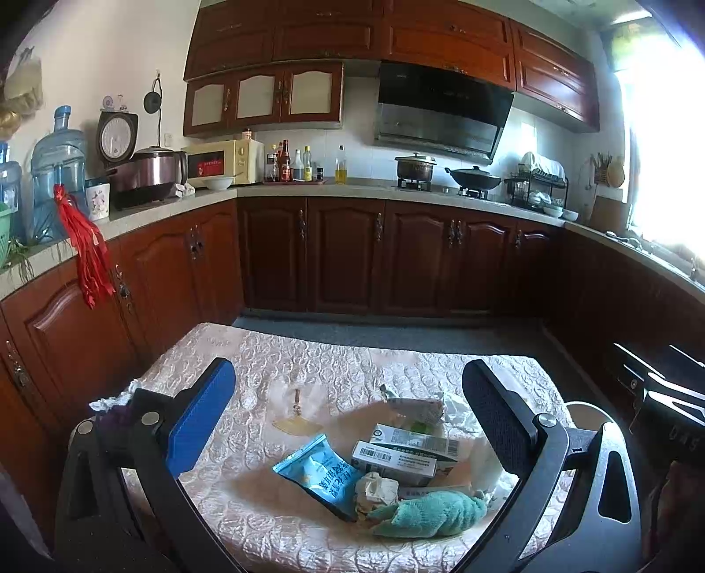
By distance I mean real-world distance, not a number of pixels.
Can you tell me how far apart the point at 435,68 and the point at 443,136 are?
530 millimetres

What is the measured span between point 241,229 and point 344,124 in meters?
1.02

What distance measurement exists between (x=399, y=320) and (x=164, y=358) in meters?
1.36

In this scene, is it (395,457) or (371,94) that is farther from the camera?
(371,94)

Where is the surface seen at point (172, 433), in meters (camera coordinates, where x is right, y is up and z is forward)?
(-0.053, -0.043, 0.060)

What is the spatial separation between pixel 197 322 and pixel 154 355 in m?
0.32

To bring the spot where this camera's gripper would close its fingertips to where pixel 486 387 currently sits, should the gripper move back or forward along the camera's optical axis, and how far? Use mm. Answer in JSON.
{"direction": "back", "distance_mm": 42}

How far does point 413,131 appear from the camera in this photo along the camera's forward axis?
1614 mm

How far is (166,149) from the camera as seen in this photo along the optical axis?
2.665ft

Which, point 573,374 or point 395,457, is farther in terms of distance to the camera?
point 573,374

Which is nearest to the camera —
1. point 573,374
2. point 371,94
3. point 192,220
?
point 192,220

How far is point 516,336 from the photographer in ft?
5.12

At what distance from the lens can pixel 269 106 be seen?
1.37 metres

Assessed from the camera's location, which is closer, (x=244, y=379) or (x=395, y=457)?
(x=395, y=457)

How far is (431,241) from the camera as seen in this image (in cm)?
142.4

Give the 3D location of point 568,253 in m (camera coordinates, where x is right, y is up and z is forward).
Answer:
(1.383, 0.224, 1.299)

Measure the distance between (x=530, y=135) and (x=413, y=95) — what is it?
3.556 ft

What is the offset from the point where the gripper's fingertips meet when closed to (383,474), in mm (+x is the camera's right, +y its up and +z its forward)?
(41, -190, 143)

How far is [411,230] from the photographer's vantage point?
4.594 ft

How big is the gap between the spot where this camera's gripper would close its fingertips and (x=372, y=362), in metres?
0.42

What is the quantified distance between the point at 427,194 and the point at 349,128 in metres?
0.82

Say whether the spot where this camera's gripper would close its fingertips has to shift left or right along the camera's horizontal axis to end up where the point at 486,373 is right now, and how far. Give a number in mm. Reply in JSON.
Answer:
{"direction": "right", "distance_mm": 53}

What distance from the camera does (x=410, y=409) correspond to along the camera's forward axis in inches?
14.18

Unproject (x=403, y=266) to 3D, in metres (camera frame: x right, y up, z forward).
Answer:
(0.302, 0.125, 1.486)

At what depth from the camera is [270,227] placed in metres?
1.40

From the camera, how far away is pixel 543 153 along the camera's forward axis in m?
1.63

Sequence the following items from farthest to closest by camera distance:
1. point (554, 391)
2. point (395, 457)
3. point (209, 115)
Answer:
point (209, 115) → point (554, 391) → point (395, 457)
